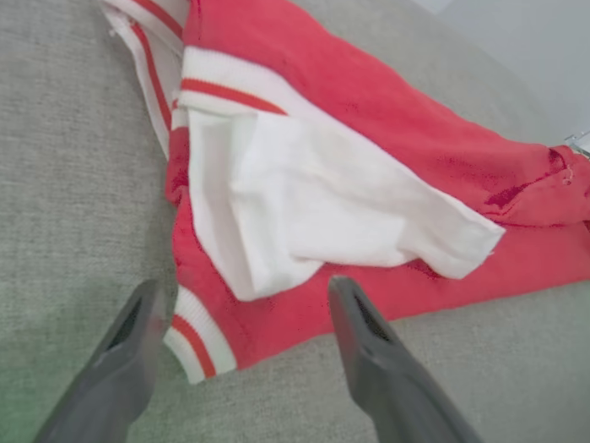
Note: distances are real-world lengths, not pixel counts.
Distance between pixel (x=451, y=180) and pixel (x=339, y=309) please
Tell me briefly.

Around 0.170 meters, point to point.

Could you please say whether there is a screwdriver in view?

No, there is no screwdriver in view.

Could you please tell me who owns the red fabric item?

The photo can't tell.

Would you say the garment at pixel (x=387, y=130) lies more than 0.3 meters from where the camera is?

no

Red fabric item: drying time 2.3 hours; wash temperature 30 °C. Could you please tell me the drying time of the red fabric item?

The drying time of the red fabric item is 2.3 hours.

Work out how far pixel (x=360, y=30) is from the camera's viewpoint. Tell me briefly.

About 0.294 meters from the camera.

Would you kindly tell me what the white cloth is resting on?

The white cloth is resting on the red fabric with striped trim.

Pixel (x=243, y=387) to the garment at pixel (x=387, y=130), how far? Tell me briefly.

Roughly 0.139 meters.

